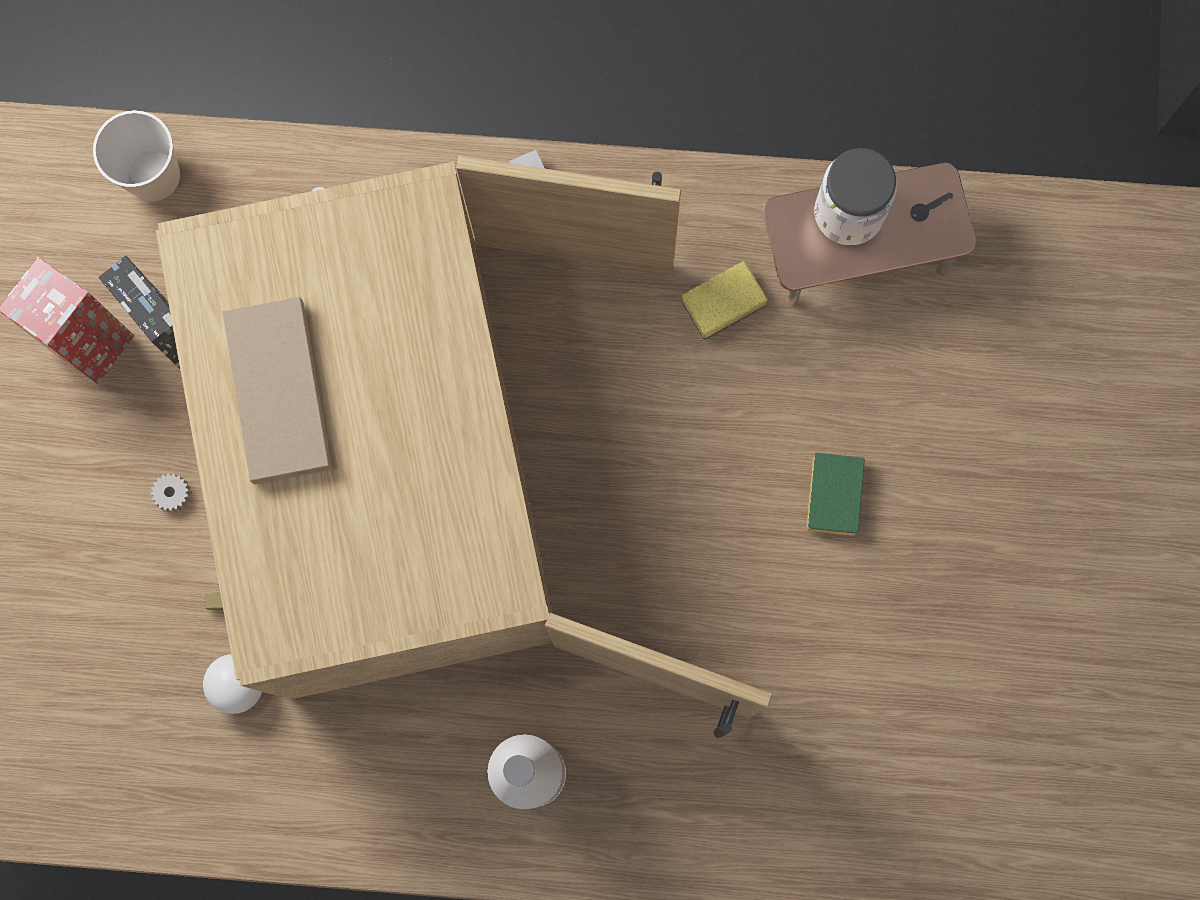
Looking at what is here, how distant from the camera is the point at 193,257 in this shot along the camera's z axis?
1.941 metres

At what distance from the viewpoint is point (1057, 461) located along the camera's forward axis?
2.181 metres

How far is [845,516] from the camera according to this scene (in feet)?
7.041

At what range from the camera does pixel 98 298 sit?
2228mm

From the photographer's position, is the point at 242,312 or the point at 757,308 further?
the point at 757,308

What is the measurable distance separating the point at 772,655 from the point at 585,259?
512mm

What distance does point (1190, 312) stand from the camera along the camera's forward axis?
2.211m

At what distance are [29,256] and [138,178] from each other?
6.25 inches

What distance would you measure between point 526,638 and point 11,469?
0.655m

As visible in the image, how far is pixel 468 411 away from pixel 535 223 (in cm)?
29.8

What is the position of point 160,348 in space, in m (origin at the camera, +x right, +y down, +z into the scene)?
(-0.483, -0.112, 2.066)

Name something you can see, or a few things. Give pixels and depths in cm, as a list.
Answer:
- bottle (526, 772): 182.7 cm
- jar (855, 196): 201.5 cm

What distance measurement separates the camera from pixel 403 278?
6.347ft

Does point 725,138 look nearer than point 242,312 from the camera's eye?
No

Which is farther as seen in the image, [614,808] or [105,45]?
[105,45]

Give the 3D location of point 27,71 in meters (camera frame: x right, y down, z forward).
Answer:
(-0.937, -0.619, 3.074)

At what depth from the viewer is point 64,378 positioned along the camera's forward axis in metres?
2.211

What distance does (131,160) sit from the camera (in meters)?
2.249
